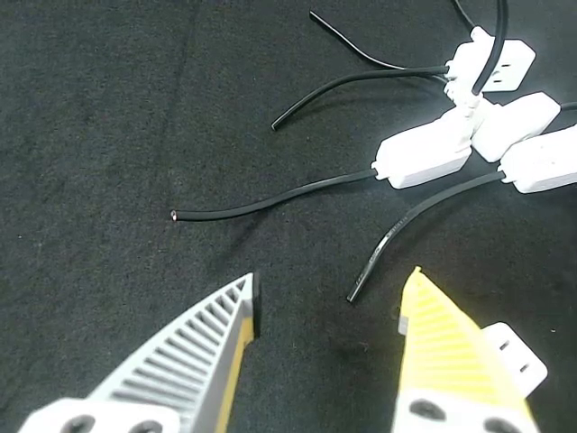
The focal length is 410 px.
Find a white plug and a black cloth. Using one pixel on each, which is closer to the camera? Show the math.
White plug: at (539, 162), depth ≈ 23.5 cm
Black cloth: at (139, 105), depth ≈ 26.6 cm
Depths: 23.5 < 26.6
Closer to the camera: white plug
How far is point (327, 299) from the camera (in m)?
0.21
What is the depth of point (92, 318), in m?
0.20
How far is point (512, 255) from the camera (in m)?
0.23
